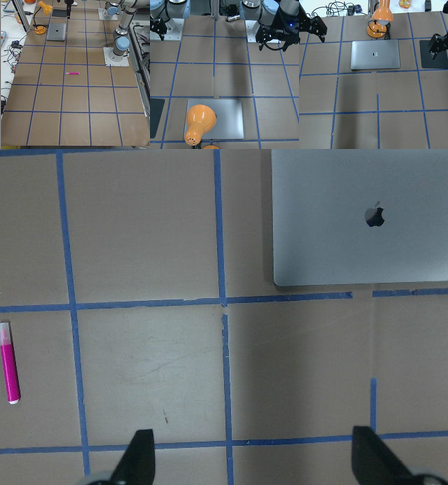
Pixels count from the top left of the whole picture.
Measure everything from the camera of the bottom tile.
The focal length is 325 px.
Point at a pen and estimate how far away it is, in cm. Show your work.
Position in the image: (9, 363)
Endpoints: (3, 322), (14, 403)
Size in pixels = √((14 − 3)² + (403 − 322)²) = 82 px
Actual size ≈ 13.3 cm
Distance = focal length × actual size ÷ size in pixels = 325 × 13.3 ÷ 82 = 52.7 cm
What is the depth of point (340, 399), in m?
0.54
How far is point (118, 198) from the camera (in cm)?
49.9
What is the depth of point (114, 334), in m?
0.52
